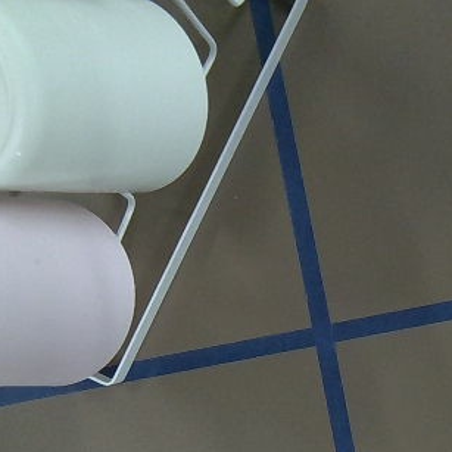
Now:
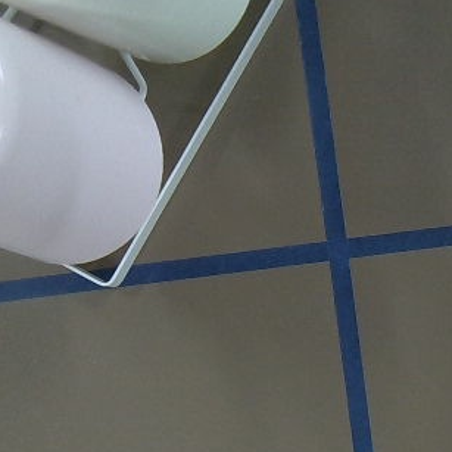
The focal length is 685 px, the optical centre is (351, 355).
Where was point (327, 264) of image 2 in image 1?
[314, 349]
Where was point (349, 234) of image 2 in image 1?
[334, 320]
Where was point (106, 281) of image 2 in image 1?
[109, 380]
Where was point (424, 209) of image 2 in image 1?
[404, 291]
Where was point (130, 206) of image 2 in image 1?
[103, 336]
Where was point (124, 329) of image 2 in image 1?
[129, 421]
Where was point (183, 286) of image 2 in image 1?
[180, 378]
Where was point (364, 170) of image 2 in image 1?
[343, 257]
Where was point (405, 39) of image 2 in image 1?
[375, 129]
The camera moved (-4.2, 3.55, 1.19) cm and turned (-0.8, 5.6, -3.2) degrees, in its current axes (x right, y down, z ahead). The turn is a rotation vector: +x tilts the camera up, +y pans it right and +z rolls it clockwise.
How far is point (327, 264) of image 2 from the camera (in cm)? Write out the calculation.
Same point in image 1: (314, 349)
Lens distortion: small
Without the rotation = (314, 349) rotated by (0.8, -5.6, 3.2) degrees = (247, 335)
Parallax in x = 247 − 327 = -80 px
Pixels from centre = 247 − 351 = -104 px
Depth = (focal length × move right − pixels from centre × move ahead) / parallax = (685 × (-4.2) − (-104) × 1.19) / (-80) = (-2877 − (-123.76)) / (-80) = -2753.24 / (-80) = 34.4 cm
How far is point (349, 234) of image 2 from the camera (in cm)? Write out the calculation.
Same point in image 1: (334, 320)
Lens distortion: small
Without the rotation = (334, 320) rotated by (0.8, -5.6, 3.2) degrees = (269, 307)
Parallax in x = 269 − 349 = -80 px
Pixels from centre = 269 − 351 = -82 px
Depth = (focal length × move right − pixels from centre × move ahead) / parallax = (685 × (-4.2) − (-82) × 1.19) / (-80) = (-2877 − (-97.58)) / (-80) = -2779.42 / (-80) = 34.7 cm
